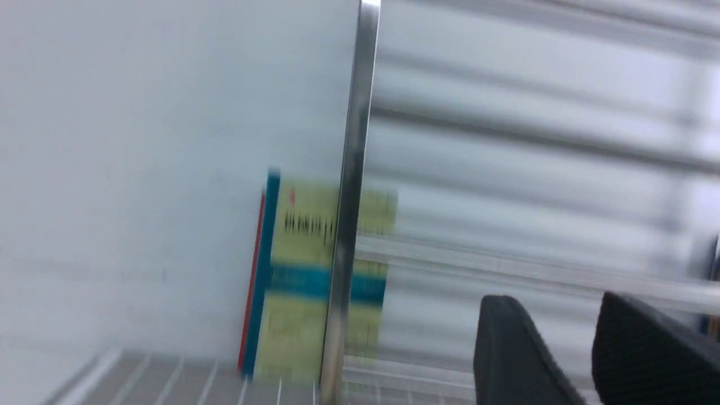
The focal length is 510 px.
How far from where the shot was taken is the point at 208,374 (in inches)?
26.39

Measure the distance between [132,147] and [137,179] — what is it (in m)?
0.04

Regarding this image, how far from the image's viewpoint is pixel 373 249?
2.104 feet

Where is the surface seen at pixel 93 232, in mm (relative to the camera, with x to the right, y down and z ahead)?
(-358, 32, 678)

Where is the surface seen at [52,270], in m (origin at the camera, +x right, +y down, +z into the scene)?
(-0.413, 0.082, 0.680)

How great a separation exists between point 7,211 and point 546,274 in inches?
27.80

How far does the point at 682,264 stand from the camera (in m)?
0.72

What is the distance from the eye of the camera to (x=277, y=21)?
0.66 metres

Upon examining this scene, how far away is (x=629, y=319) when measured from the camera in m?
0.10

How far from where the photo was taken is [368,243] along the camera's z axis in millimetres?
641

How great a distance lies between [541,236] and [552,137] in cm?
13.8

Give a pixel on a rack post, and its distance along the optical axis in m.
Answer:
[351, 197], 0.556 m

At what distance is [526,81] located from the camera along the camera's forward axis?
691 millimetres

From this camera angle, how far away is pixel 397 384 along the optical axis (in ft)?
2.29

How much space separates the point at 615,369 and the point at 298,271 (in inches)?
22.60
